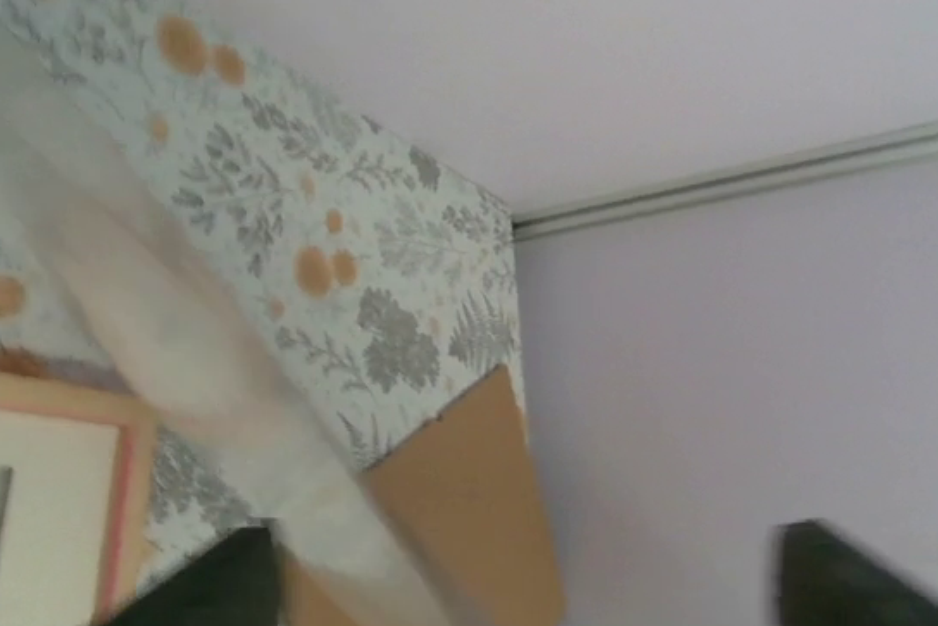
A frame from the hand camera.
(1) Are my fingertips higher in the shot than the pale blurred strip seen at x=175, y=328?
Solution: no
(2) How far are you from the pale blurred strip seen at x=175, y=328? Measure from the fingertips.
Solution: 40.4cm
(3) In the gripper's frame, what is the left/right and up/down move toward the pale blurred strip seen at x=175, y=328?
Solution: left 20.7cm and down 13.6cm
